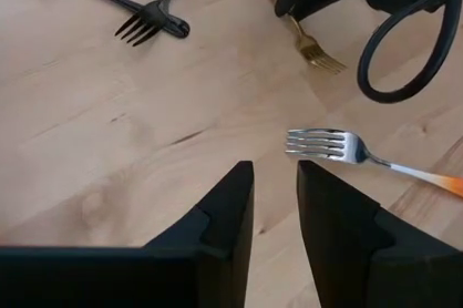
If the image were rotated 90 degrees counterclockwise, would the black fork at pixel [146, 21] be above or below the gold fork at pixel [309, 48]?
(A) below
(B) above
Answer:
(A)
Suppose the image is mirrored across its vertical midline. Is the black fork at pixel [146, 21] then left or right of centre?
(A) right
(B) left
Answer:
(A)
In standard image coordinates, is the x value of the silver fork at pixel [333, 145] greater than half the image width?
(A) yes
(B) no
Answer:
(A)
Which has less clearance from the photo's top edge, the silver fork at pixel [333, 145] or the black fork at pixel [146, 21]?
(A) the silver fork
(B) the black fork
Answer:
(B)
